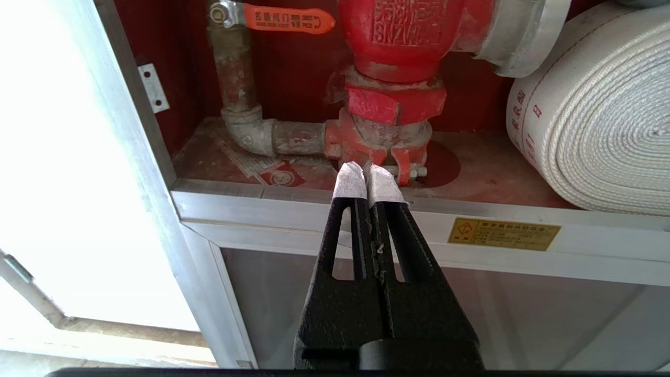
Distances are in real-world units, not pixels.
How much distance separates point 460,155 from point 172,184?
31.3cm

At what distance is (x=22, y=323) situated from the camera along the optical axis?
3.339 ft

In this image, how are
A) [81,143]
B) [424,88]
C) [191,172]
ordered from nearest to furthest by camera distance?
[424,88], [191,172], [81,143]

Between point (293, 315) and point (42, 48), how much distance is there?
517 millimetres

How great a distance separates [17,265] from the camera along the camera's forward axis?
2.823 feet

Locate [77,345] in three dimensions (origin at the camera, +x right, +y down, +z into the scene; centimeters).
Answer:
(-82.9, 49.9, 108.4)

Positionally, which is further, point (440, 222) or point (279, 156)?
point (279, 156)

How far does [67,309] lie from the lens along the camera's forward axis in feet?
3.285

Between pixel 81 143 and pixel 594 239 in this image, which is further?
pixel 81 143

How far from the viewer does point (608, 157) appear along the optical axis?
0.970 ft

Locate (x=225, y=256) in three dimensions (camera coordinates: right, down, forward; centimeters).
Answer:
(-12.6, 7.6, 39.0)

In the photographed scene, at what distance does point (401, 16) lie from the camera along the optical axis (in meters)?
0.243

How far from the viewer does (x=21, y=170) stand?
0.641m

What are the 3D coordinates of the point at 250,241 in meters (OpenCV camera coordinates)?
(-0.090, 0.055, 0.362)

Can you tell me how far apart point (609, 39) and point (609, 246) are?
181mm

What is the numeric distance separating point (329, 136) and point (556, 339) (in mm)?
388

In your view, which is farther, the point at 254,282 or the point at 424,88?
the point at 254,282

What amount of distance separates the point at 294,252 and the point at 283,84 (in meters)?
0.204

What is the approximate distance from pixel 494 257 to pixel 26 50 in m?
0.674

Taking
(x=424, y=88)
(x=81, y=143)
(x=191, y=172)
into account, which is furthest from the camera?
(x=81, y=143)

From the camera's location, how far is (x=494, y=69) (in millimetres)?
301

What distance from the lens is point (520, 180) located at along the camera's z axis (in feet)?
1.163

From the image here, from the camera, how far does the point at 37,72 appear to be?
503 millimetres
